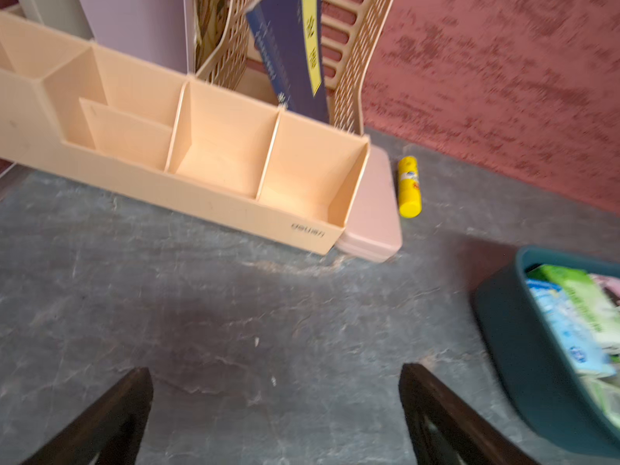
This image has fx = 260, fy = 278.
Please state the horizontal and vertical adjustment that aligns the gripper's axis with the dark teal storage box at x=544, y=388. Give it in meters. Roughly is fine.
0.21 m to the right, 0.10 m down

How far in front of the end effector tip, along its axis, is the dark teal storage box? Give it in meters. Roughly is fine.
About 0.06 m

